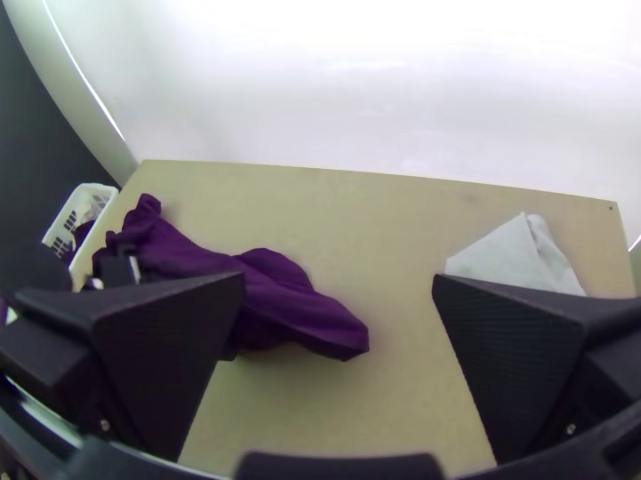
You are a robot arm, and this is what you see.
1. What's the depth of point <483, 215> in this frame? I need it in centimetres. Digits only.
44.7
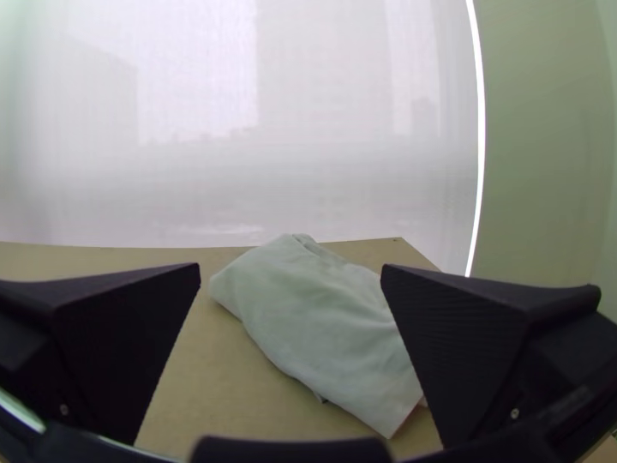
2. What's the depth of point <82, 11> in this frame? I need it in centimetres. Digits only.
43.8
